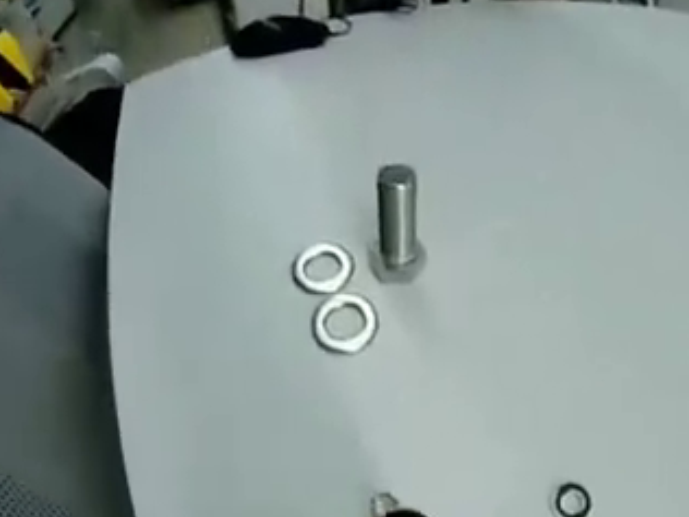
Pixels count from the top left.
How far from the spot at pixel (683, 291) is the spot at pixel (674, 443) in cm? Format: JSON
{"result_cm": 10.7}
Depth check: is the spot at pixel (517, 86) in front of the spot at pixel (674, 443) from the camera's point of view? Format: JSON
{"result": false}
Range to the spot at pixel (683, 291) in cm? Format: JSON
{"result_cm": 23.8}
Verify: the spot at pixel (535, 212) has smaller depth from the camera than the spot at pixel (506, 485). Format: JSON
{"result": false}
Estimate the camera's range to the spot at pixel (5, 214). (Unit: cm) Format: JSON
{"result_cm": 25.3}
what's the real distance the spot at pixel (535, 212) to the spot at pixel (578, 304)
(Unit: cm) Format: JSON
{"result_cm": 7.5}
